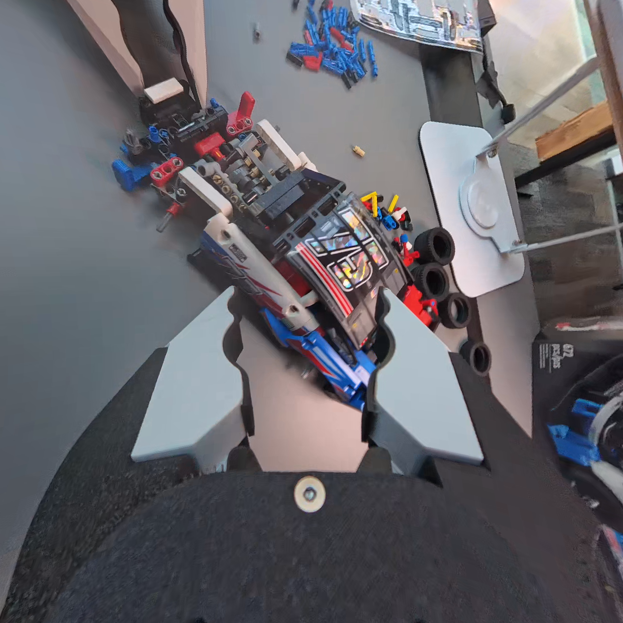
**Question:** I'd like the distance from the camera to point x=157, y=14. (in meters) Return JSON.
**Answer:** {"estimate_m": 0.200}

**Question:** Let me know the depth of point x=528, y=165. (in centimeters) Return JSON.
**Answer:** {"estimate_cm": 185.0}

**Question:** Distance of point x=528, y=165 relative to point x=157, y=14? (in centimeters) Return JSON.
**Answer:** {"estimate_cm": 247.0}

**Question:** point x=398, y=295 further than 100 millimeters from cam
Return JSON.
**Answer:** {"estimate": true}

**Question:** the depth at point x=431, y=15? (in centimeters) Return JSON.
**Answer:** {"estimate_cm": 32.3}

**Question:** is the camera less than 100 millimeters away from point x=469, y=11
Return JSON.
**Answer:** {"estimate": false}

